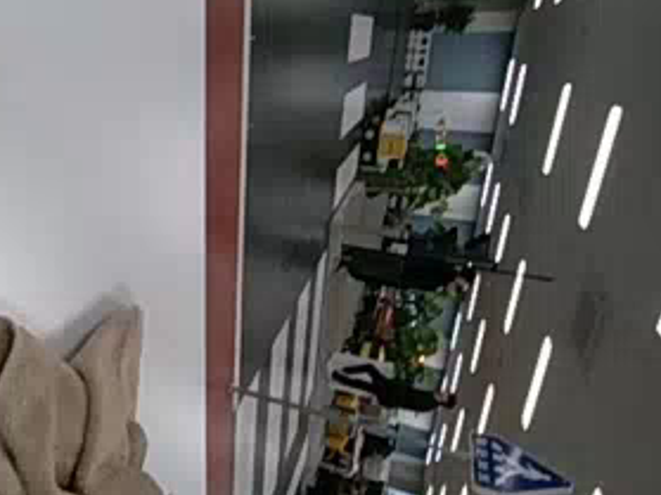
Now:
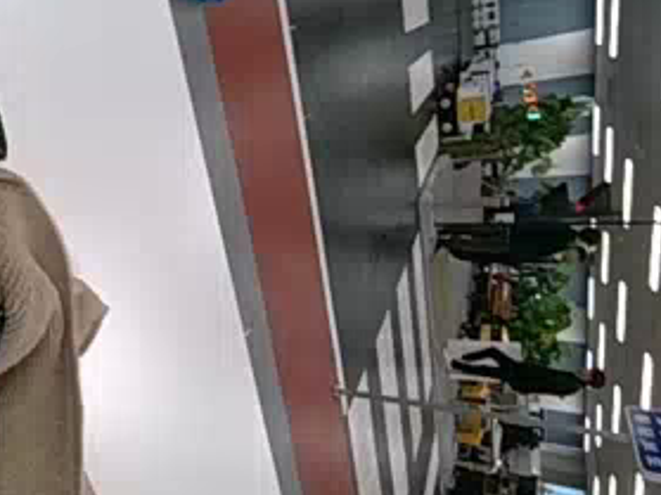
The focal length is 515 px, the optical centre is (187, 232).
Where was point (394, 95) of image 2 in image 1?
[328, 119]
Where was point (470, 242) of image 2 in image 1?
[366, 266]
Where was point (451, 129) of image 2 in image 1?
[370, 159]
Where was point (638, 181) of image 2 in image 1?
[512, 235]
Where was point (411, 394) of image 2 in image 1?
[293, 398]
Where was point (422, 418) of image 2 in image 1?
[299, 420]
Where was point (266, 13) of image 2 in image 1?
[232, 18]
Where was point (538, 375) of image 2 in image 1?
[402, 393]
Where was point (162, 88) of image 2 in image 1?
[191, 112]
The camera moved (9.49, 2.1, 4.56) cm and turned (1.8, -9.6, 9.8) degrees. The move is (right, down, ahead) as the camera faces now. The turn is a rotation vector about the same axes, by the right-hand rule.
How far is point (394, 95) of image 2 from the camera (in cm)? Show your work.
In image 1: (328, 119)
Lens distortion: small
Without the rotation = (328, 119) rotated by (-1.8, 9.6, -9.8) degrees = (403, 99)
Shift in x = 403 - 394 = 9 px, too small to triangulate
Depth by eye ≈ 533.6 cm
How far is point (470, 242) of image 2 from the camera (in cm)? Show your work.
In image 1: (366, 266)
Lens distortion: small
Without the rotation = (366, 266) rotated by (-1.8, 9.6, -9.8) degrees = (475, 244)
Shift in x = 475 - 470 = 5 px, too small to triangulate
Depth by eye ≈ 644.4 cm
